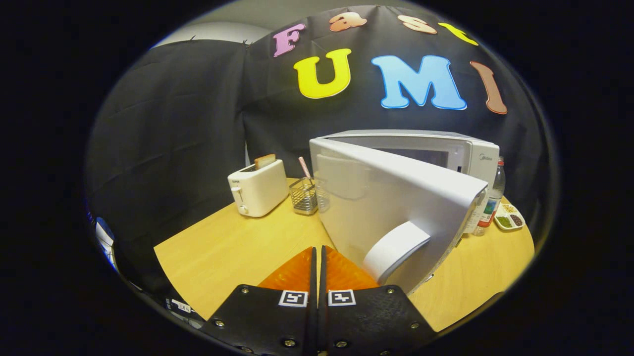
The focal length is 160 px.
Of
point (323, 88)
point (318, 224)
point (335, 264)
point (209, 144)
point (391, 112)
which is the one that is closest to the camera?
point (335, 264)

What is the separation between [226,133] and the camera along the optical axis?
0.813m

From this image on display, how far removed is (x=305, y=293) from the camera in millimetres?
66

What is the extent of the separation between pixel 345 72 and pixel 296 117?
35.1cm

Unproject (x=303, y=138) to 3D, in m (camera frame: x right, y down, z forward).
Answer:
(-0.087, -0.260, 0.763)

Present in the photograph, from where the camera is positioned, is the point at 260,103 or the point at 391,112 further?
the point at 260,103

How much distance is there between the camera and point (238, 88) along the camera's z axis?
0.786 metres

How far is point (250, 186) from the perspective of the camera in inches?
17.11

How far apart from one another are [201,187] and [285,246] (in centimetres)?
71.4

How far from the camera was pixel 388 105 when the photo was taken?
0.520 meters

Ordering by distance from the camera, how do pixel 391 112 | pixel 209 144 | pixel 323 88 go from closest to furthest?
pixel 391 112 < pixel 323 88 < pixel 209 144

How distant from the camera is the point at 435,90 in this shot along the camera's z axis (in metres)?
0.385

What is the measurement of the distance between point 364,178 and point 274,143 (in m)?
0.807

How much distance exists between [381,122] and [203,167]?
36.22 inches

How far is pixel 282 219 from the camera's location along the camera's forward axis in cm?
45.7

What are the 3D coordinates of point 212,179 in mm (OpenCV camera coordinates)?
(-627, -35, 780)

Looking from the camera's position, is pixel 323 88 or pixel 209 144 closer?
pixel 323 88

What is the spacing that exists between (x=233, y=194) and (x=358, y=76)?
2.315ft

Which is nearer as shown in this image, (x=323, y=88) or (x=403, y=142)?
(x=403, y=142)

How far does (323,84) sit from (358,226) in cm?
71.9

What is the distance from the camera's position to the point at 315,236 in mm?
367

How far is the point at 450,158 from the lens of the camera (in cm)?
21.8

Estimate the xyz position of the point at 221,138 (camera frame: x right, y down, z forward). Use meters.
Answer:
(-0.591, -0.313, 0.788)
